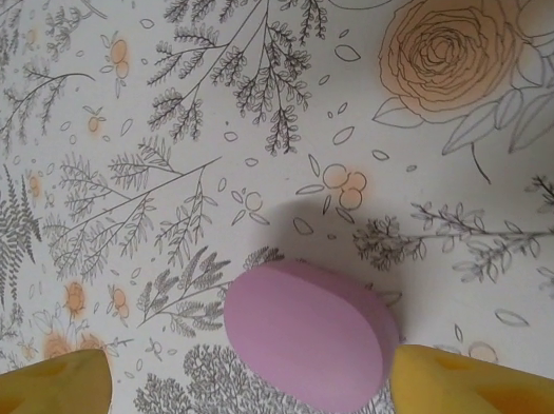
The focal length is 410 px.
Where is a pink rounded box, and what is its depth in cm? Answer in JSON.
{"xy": [307, 328], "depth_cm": 13.0}
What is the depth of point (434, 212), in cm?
12.8
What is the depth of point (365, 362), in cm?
11.9
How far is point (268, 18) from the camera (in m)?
0.16
